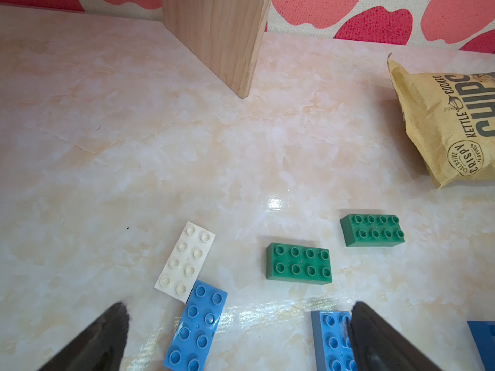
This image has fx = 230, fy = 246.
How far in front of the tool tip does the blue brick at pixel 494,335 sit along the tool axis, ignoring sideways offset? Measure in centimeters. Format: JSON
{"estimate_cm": 8.1}
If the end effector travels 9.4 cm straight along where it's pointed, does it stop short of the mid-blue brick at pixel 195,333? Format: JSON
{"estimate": false}
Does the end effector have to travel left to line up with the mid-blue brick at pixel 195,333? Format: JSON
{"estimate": true}
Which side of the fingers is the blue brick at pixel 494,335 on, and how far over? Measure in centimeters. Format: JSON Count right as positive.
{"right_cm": 25.4}
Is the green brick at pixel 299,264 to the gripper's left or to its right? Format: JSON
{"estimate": "right"}
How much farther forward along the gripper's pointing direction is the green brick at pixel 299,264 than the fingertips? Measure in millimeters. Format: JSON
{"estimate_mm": 114}
